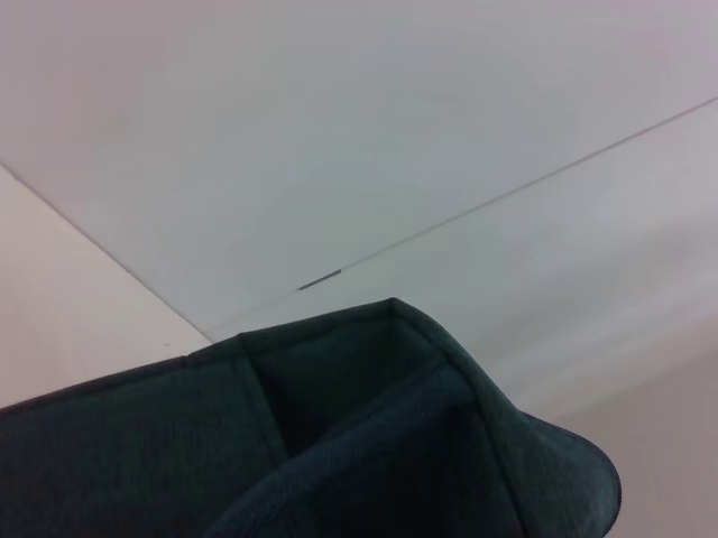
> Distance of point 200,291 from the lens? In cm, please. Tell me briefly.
Relative to the camera, point 200,291 sits at a depth of 57 cm.
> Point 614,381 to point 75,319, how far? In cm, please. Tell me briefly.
Point 614,381 and point 75,319 sit about 124 cm from each other.
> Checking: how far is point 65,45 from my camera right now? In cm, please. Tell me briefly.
In this image, the depth of point 65,45 is roughly 34 cm.
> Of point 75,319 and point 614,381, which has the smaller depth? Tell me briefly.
Weighing point 75,319 against point 614,381 for camera distance, the nearer is point 75,319.
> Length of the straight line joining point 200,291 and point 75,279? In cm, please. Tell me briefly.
Taking depth into account, point 200,291 and point 75,279 are 15 cm apart.
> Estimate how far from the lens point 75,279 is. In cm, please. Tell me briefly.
The estimated depth of point 75,279 from the camera is 42 cm.
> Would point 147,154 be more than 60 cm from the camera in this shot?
no
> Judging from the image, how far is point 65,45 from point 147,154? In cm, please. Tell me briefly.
The vector from point 65,45 to point 147,154 has a length of 9 cm.
